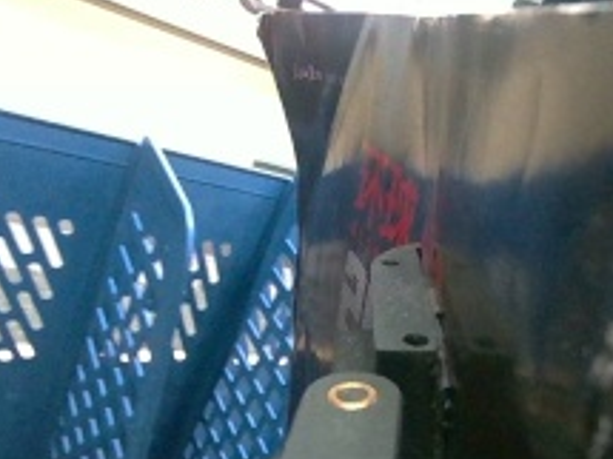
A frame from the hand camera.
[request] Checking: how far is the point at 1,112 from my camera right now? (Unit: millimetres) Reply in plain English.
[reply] Estimated at 258 millimeters.
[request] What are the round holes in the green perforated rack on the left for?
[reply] The rack is blue, with mostly elongated slots.
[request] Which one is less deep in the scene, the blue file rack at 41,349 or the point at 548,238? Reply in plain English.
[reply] The point at 548,238 is nearer.
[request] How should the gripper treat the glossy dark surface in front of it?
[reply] Touch it gently and avoid scraping the hard gripper parts along it, so the shiny finish isn't scratched.
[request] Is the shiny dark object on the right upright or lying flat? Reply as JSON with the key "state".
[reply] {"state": "upright"}
